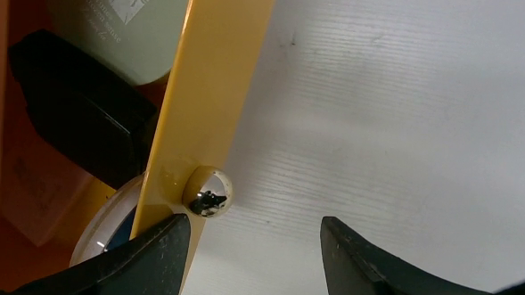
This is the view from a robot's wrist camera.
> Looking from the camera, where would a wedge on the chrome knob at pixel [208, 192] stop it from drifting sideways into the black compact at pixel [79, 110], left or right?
left
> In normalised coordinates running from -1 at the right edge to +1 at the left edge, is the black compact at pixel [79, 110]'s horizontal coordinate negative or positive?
positive
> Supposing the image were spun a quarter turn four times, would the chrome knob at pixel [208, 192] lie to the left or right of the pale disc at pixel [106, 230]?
right
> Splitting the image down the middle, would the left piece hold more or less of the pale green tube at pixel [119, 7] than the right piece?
more
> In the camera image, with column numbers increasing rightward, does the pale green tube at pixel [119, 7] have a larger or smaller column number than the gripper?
smaller
